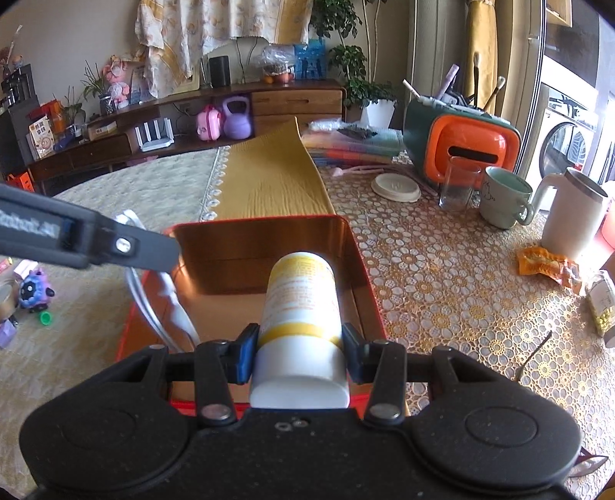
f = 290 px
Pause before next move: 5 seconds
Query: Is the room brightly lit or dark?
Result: Fairly bright, daylight-like
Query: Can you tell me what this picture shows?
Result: A black gripper holds a white and yellow container above an open box on a cluttered table, with a shelf, plants and a curtain behind.
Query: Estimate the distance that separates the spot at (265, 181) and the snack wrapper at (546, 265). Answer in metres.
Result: around 0.451 m
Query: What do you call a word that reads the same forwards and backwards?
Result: It is called a palindrome.
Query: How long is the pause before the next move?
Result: The pause is 5 seconds.
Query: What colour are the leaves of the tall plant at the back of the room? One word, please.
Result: Green
